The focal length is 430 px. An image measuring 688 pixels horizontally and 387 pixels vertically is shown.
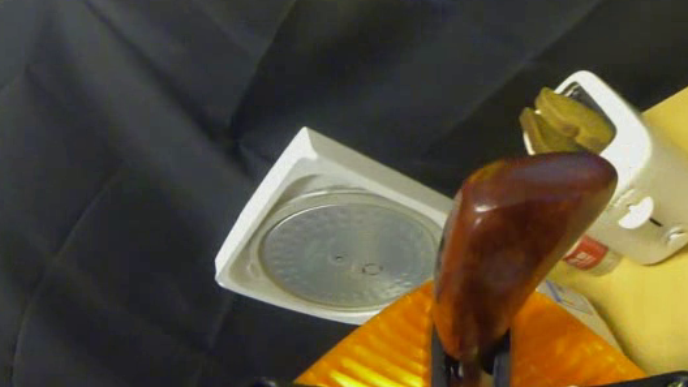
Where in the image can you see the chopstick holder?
[643,173]

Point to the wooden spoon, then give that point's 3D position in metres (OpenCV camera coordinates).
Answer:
[512,239], at (0.029, 0.010, 0.071)

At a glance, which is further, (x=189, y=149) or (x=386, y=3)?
(x=189, y=149)

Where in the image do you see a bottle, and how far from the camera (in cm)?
(588, 257), 43.0 cm

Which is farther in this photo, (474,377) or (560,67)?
(560,67)

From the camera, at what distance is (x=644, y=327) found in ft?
1.171

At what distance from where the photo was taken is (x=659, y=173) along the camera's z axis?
0.934ft

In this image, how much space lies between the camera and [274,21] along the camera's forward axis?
0.692 m

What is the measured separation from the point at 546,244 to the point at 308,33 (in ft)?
2.292

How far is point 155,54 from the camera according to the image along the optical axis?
2.929 ft

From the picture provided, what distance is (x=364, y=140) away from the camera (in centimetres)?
82.6

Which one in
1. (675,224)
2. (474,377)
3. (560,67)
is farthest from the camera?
(560,67)

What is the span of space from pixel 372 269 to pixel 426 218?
9.9 centimetres

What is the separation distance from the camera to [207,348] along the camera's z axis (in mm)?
1165

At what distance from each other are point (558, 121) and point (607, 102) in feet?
0.213

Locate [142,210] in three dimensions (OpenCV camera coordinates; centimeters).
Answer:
(-60.5, 9.0, 114.8)

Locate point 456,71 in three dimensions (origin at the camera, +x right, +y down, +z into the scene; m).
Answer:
(0.178, -0.222, 0.627)

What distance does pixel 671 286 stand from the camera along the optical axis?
349mm

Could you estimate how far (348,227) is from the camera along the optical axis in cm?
37.7

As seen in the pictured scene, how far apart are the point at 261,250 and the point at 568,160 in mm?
366
